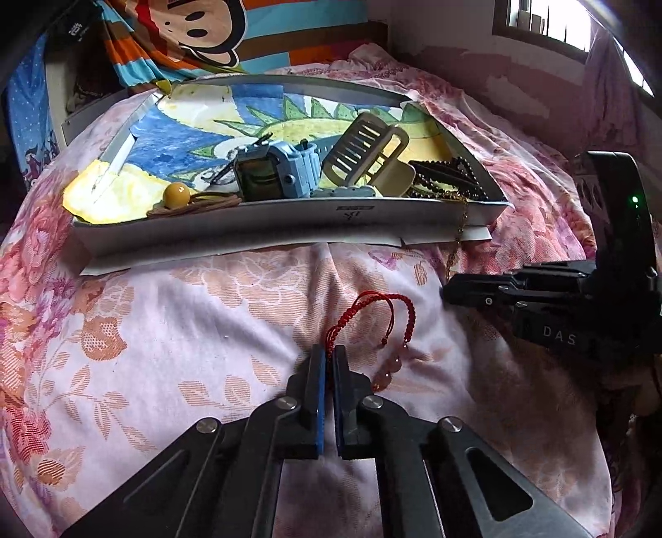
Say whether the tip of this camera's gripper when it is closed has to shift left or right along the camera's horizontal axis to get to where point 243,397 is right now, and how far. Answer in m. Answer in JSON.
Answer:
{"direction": "left", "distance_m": 0.034}

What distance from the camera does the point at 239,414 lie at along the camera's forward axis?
0.088 m

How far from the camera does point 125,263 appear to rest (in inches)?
4.56

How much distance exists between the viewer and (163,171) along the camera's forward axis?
0.159 meters

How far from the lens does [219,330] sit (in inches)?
4.18

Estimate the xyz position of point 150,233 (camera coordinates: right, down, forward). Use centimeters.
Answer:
(-9.7, -3.0, 11.3)

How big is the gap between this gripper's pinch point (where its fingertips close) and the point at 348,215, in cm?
8.2

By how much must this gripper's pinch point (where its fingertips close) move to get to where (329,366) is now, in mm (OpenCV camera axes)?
(2, 0, -22)

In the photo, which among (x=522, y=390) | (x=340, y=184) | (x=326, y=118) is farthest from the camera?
(x=326, y=118)

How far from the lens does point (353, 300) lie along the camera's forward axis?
0.125 metres

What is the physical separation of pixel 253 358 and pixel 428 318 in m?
0.097

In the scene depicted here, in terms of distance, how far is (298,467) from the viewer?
8.3 centimetres

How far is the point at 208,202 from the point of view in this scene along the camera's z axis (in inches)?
4.42

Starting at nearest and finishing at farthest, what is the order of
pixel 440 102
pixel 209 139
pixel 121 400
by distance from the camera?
pixel 121 400, pixel 209 139, pixel 440 102

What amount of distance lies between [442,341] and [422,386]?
0.108ft

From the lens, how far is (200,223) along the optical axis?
0.120 metres

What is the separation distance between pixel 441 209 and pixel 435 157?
0.423 feet

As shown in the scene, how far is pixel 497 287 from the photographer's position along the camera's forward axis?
0.134 m

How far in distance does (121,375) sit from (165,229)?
3.09 inches

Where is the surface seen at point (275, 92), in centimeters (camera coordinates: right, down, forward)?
(-6.4, -24.3, 24.2)

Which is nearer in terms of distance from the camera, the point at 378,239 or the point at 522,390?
the point at 522,390

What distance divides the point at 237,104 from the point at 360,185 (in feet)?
0.696

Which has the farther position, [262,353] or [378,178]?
[378,178]

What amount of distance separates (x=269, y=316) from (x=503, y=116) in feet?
4.091

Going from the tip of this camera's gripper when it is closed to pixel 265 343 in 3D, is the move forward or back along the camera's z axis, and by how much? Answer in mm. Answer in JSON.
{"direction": "back", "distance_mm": 24}

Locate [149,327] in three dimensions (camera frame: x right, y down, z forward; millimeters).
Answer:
(-85, 19, 99)
